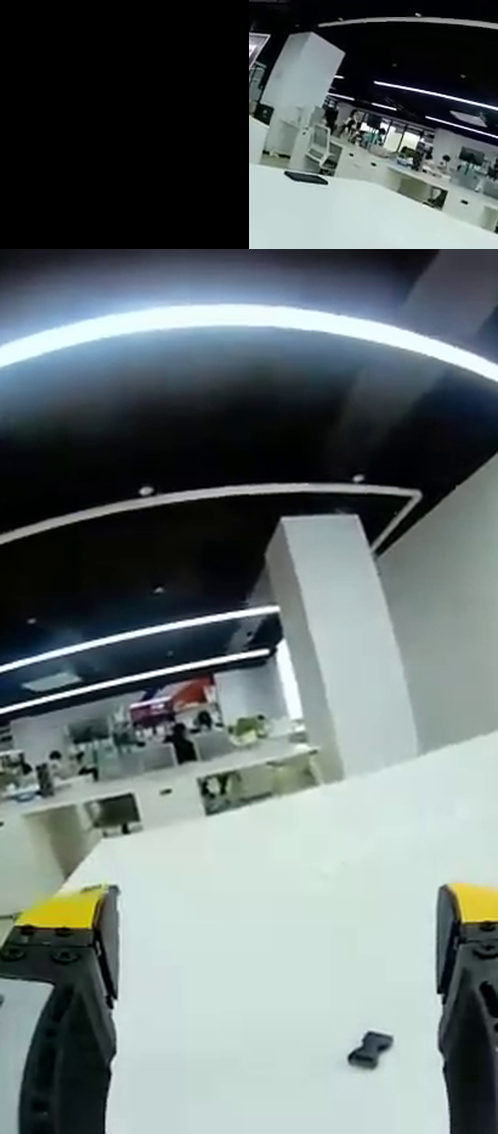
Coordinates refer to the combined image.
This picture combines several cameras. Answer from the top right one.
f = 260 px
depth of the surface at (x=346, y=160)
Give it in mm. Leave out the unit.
3114
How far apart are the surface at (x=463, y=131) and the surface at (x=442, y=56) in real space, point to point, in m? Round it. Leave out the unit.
1.34
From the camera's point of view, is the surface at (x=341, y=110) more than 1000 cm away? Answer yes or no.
No
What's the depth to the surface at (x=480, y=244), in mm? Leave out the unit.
647
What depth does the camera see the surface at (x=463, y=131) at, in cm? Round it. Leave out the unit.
414
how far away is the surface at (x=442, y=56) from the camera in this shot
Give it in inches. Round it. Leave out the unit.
147
